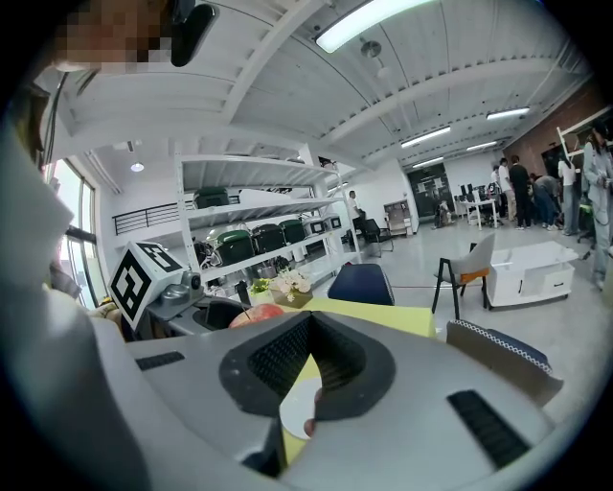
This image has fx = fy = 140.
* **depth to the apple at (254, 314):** 0.5 ft
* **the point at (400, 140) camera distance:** 10.3 ft
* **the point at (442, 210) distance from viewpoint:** 13.2 ft
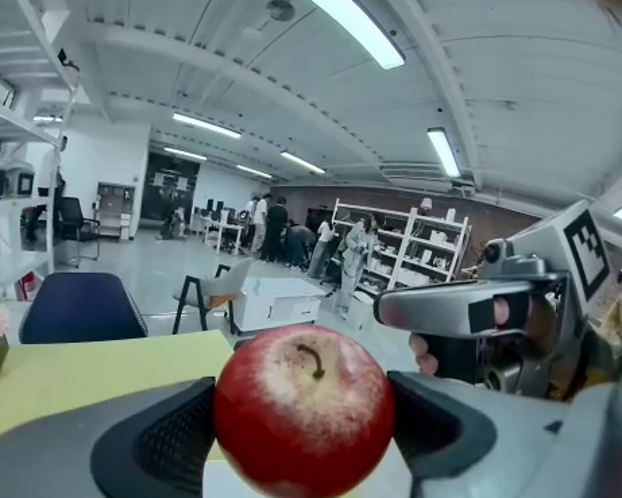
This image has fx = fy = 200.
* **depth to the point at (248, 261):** 4.6 ft
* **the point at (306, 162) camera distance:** 14.2 ft
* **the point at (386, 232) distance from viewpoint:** 13.3 ft
